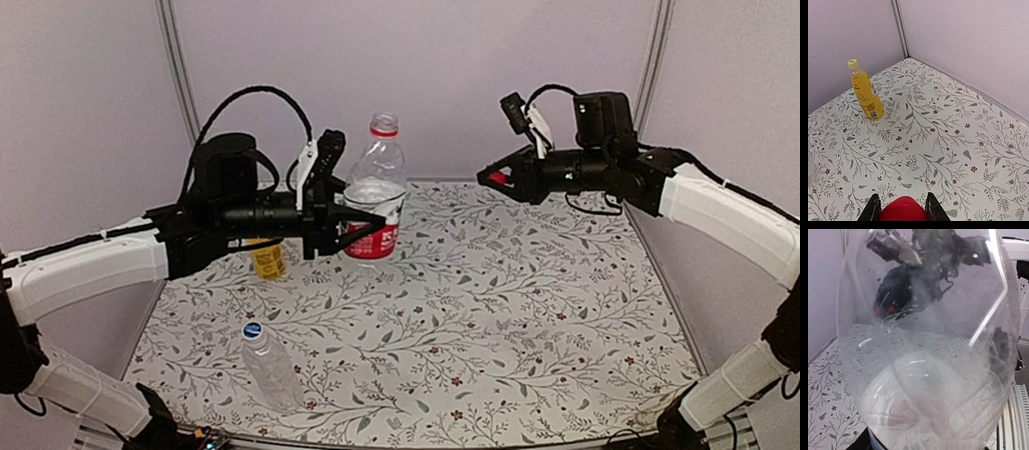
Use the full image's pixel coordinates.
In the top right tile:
- need width of the yellow-orange bottle @ (x=866, y=93)
- roughly 2.2 inches
- As seen in the photo, which lies farther from the camera: the yellow-orange bottle @ (x=866, y=93) or the red cap @ (x=903, y=217)?
- the yellow-orange bottle
